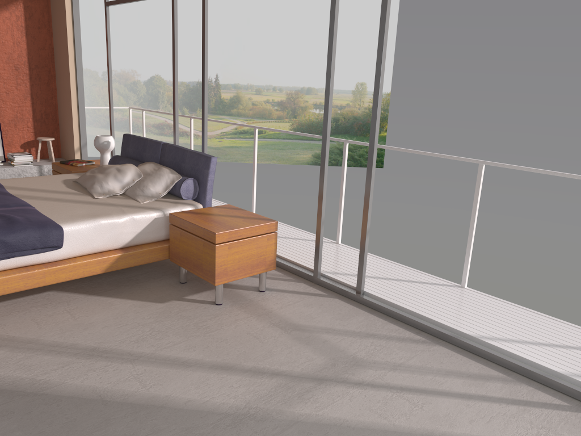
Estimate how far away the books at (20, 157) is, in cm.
707.2
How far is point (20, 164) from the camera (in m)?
7.089
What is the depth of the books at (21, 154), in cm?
706.8
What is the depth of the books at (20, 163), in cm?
709.7
